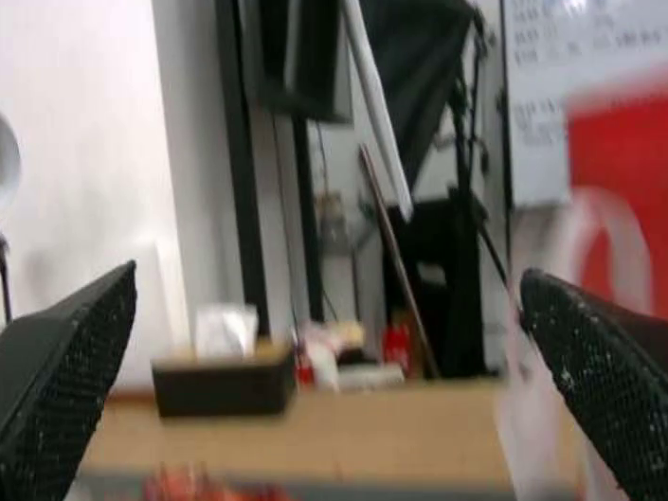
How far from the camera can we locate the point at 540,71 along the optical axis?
90.87 inches

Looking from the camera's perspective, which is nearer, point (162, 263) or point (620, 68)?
point (162, 263)

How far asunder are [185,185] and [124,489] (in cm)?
45.5

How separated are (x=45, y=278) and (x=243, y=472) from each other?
606mm

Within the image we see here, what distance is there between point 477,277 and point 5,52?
200.3 centimetres

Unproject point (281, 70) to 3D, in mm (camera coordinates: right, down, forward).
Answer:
(-115, -291, 979)

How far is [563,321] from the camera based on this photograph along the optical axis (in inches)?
4.31

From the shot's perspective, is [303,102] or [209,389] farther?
[303,102]

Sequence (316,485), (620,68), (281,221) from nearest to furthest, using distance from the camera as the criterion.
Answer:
(316,485) → (281,221) → (620,68)

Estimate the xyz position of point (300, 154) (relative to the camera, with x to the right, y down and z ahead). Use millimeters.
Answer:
(-102, -212, 1345)

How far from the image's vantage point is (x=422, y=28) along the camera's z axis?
131.8 cm

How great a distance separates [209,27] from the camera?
3.322ft

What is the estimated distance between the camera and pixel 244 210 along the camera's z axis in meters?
0.957

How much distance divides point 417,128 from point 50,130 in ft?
3.070

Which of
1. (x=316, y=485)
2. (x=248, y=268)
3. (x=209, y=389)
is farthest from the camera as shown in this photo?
(x=248, y=268)

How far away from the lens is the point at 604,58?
2252 mm

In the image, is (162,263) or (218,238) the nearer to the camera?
(162,263)

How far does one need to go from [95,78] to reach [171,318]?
14.85 inches

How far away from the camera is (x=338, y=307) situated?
6.087ft

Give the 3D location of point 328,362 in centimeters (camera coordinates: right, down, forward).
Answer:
(-2.0, 23.4, 128.1)

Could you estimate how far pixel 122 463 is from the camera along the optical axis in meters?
0.647

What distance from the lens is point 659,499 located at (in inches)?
3.31

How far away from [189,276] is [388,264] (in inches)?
76.72
